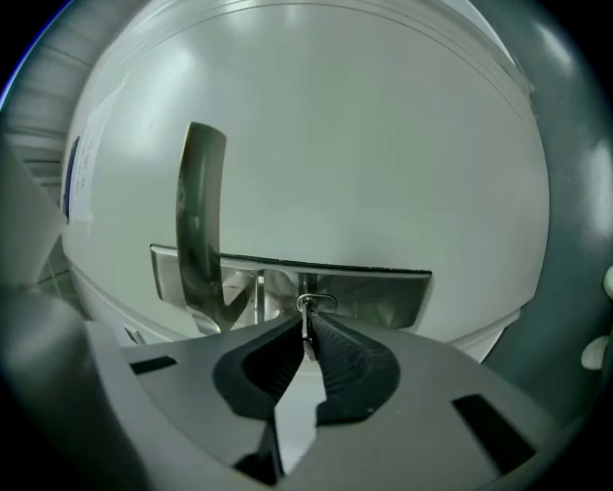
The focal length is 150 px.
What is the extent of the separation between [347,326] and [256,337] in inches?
2.03

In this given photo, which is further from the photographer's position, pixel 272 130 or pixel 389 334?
pixel 272 130

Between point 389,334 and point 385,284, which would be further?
point 385,284

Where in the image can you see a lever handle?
(200, 219)

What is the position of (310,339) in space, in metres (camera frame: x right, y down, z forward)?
(0.003, 0.071, 0.101)

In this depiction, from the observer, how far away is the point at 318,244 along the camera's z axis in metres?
0.140

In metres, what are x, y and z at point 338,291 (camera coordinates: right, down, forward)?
(0.032, 0.047, 0.144)

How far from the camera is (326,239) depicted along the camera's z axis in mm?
140

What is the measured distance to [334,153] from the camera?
0.124m

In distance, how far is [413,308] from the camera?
0.477ft

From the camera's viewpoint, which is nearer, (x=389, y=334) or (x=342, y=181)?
(x=389, y=334)

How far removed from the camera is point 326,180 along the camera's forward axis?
0.130 meters

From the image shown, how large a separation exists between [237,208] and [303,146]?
3.44 inches

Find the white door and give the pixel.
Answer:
[365, 141]

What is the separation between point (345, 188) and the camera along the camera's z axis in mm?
131

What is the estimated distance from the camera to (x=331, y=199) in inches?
5.24

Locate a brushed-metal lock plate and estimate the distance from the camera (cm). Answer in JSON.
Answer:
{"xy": [385, 293], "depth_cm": 14.5}

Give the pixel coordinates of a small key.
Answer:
(307, 326)

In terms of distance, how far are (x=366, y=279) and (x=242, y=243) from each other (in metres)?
0.131

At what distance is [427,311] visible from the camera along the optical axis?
14.7 centimetres

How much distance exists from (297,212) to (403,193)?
10.9 cm
